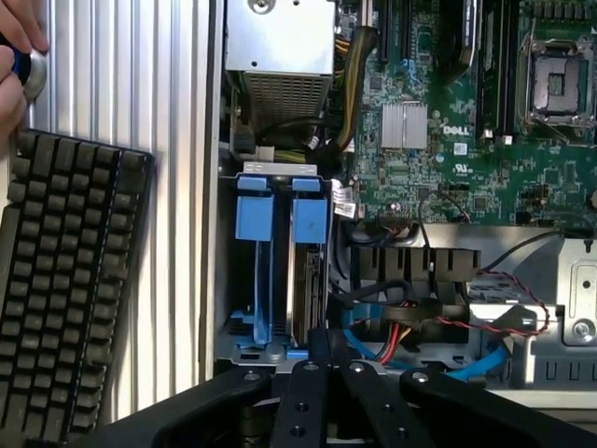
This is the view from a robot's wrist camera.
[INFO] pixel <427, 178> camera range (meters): 0.365
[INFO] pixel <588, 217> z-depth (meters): 0.372
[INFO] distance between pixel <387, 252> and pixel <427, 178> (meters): 0.117
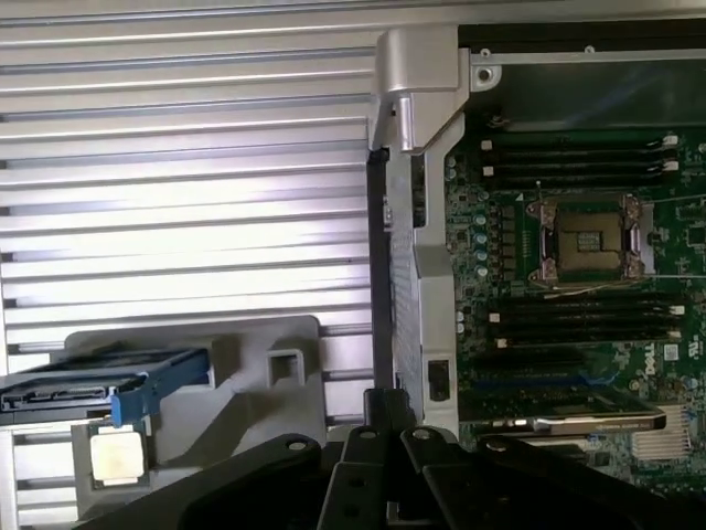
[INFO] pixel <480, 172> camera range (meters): 0.348
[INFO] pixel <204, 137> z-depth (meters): 0.371
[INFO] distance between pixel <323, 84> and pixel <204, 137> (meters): 0.112
